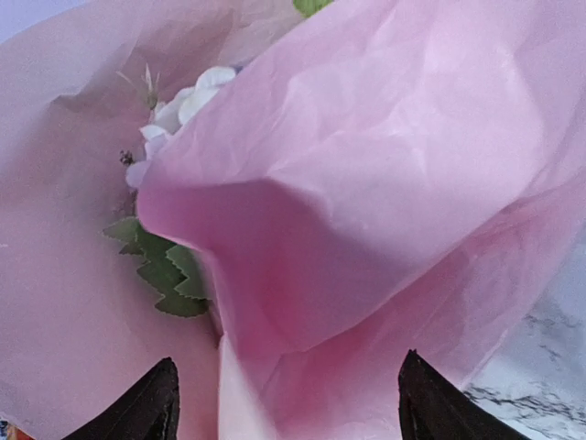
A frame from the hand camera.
If I'm looking through this camera, how far away is pixel x=266, y=412? Reply in plain English.
Answer: Somewhere near 16.9 cm.
Tell me if pixel x=285, y=418 is farther away than pixel x=395, y=404. Reply YES or NO.
Answer: YES
dist pixel x=471, y=319 to pixel x=285, y=418? Reply in plain English.
Answer: Around 12.1 cm.
Guess how far pixel x=514, y=347 is from the lens. Reply in plain English.
Answer: 11.2 cm.
Okay, pixel x=493, y=338 versus pixel x=391, y=318: which one's closer to the camera? Reply in plain English.
Answer: Pixel x=493, y=338 is closer to the camera.
